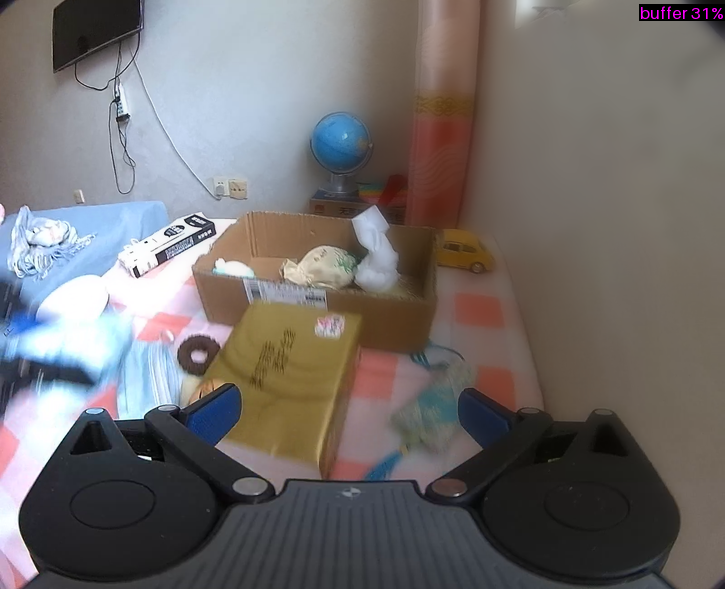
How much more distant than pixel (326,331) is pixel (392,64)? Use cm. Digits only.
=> 69.2
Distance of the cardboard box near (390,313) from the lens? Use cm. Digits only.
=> 27.6
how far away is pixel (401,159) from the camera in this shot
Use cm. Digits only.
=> 116.1
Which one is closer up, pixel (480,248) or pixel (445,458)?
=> pixel (445,458)
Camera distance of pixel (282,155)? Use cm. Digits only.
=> 121.4
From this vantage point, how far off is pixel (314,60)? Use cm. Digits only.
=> 95.8
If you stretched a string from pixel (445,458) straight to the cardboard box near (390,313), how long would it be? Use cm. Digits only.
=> 12.3
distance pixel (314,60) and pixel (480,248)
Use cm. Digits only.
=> 103.1
